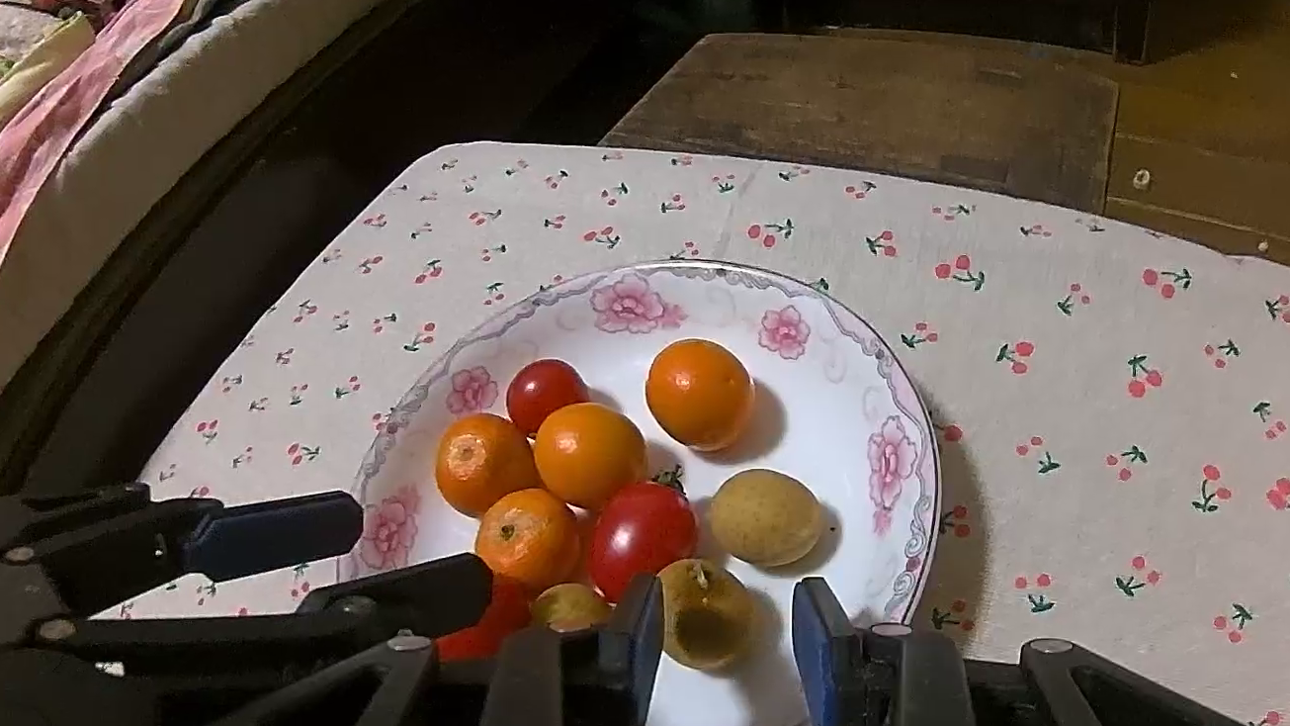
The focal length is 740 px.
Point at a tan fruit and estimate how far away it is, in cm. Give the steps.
Pixel: (708, 616)
Edges: (706, 564), (715, 670)
Span in pixels = sqrt((715 - 706)**2 + (670 - 564)**2) = 106 px
Real span ~ 2.9 cm
Depth = focal length * real span / span in pixels = 740 * 2.9 / 106 = 20.2 cm
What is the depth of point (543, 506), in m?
0.215
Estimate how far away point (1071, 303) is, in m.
0.248
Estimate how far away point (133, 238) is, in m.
0.312
